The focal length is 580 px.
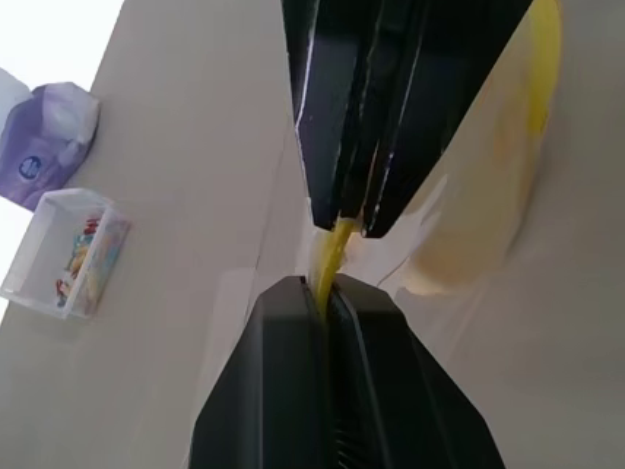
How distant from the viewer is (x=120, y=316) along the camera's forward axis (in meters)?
0.383

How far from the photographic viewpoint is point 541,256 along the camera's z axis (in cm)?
19.6

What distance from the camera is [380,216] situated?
0.274ft

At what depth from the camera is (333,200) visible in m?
0.083

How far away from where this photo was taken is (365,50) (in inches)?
2.81

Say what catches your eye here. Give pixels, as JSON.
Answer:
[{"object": "yellow-orange snack", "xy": [497, 162]}]

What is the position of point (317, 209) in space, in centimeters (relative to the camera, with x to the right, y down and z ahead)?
(0.1, -0.4, 8.5)

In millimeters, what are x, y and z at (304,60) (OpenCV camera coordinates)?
(-1, -22, 73)

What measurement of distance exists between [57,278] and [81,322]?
64 millimetres

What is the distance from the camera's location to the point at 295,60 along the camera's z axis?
7.4 cm

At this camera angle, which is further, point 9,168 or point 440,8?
point 9,168

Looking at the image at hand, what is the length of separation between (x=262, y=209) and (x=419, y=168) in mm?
244

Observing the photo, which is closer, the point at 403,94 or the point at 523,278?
the point at 403,94

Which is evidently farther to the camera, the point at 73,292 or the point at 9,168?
the point at 9,168

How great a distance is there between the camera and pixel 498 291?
201 mm

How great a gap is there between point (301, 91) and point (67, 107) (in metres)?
0.591

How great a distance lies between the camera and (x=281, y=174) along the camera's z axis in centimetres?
32.1
